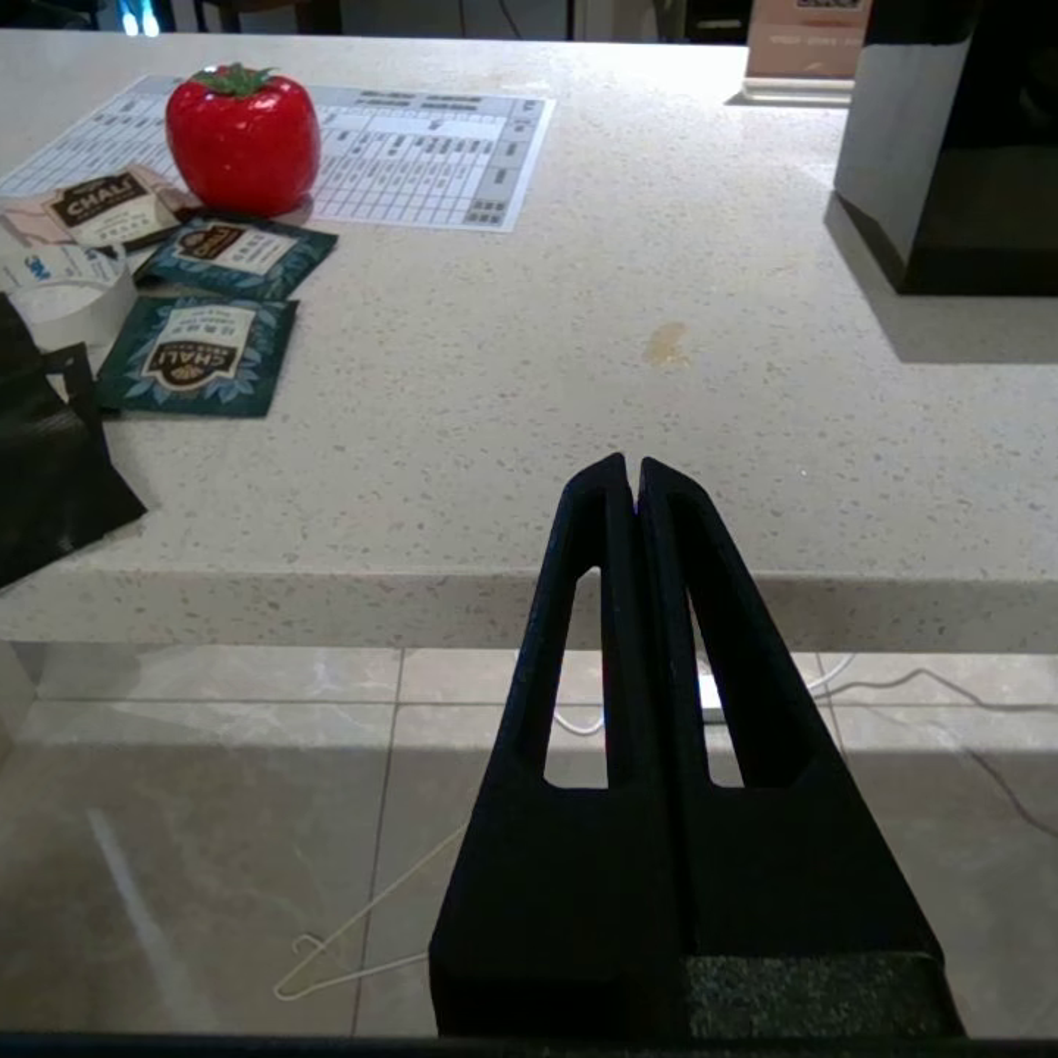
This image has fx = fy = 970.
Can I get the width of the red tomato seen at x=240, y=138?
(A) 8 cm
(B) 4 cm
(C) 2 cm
(A) 8 cm
